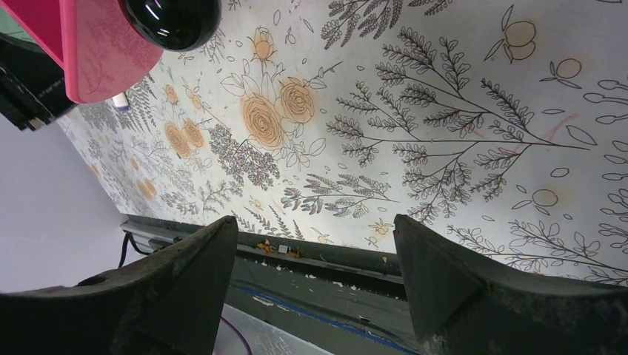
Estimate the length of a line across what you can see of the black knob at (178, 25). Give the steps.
Actual size: about 2.6 cm
Edges: (132, 25), (218, 25)
Apparent size = 218 - 132 = 86 px
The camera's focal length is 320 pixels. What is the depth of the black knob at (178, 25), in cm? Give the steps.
Depth = focal length * actual size / apparent size = 320 * 2.6 / 86 = 9.7 cm
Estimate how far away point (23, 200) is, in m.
0.66
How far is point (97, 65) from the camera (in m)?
0.13
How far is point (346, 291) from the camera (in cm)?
27.6
